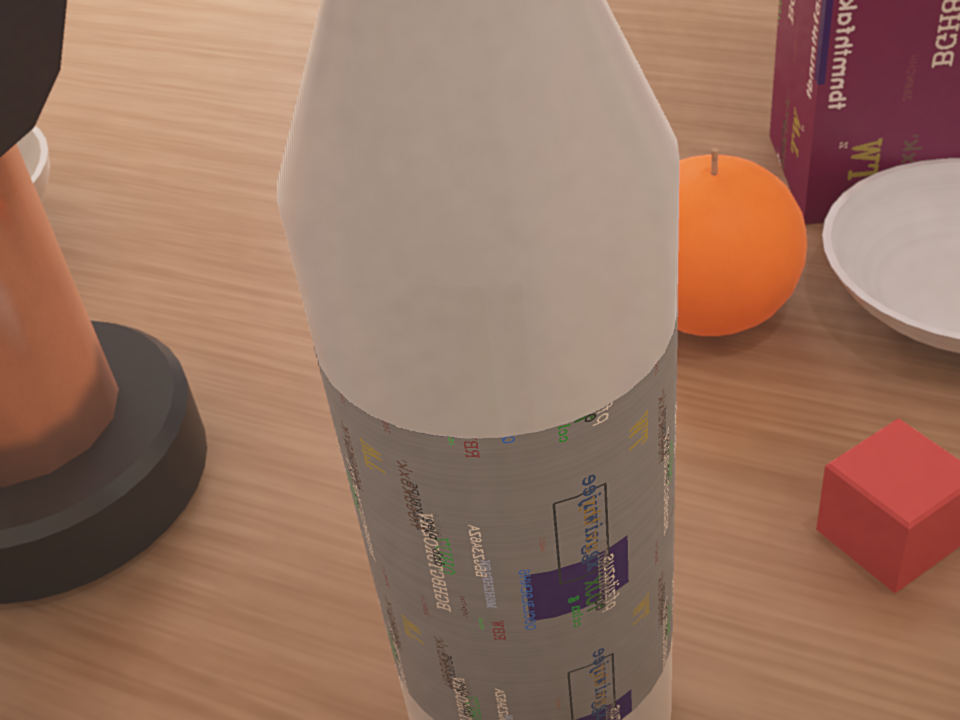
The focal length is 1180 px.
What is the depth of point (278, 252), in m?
0.529
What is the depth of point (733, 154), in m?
0.552
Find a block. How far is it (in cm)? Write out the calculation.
Pixel: (893, 504)
Edge pixels: (850, 557), (940, 447)
Size in pixels = √((940 - 850)² + (557 - 447)²) = 142 px
Physical size ≈ 4.4 cm
Distance = focal length · physical size / size in pixels = 1180 · 4.4 / 142 = 36.6 cm
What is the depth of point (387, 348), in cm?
20.9
